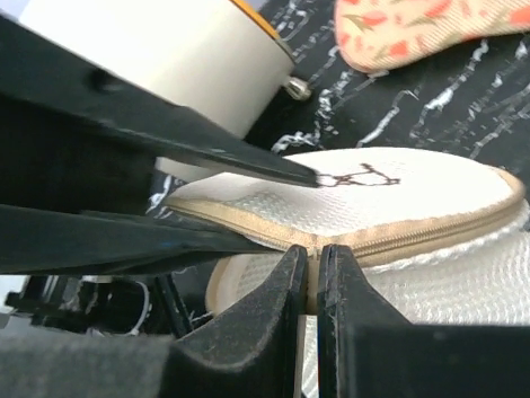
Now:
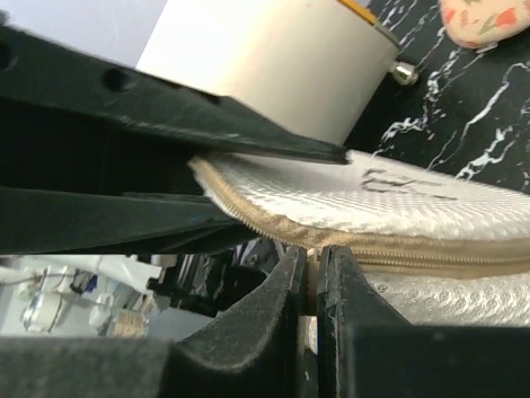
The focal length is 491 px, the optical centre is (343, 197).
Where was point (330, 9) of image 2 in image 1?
[236, 19]
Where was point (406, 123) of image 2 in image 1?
[297, 137]
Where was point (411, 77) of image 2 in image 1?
[304, 92]
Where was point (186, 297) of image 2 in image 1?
[54, 312]
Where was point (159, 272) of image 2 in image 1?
[22, 285]
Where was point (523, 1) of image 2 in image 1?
[414, 36]
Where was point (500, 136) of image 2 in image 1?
hidden
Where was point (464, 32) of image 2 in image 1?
[358, 56]
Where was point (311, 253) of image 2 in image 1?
moved
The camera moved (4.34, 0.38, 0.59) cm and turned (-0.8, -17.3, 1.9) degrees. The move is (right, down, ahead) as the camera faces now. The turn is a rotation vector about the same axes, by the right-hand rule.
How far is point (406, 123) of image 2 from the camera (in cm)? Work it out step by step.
Match in image 1: (297, 137)
Lens distortion: small
Without the rotation = (297, 137) rotated by (0.8, 17.3, -1.9) degrees = (445, 128)
Disparity in x = 445 - 406 = 39 px
Pixels from centre = 445 - 343 = 102 px
Depth = (focal length * move right - pixels from centre * move ahead) / disparity = (491 * 4.34 - 102 * 0.59) / 39 = (2130.94 - 60.18) / 39 = 2070.76 / 39 = 53.1 cm
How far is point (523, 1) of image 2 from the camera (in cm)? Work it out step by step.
Match in image 1: (414, 36)
Lens distortion: small
Without the rotation = (414, 36) rotated by (0.8, 17.3, -1.9) degrees = (572, 7)
Disparity in x = 572 - 523 = 49 px
Pixels from centre = 572 - 343 = 229 px
Depth = (focal length * move right - pixels from centre * move ahead) / disparity = (491 * 4.34 - 229 * 0.59) / 49 = (2130.94 - 135.11) / 49 = 1995.83 / 49 = 40.7 cm
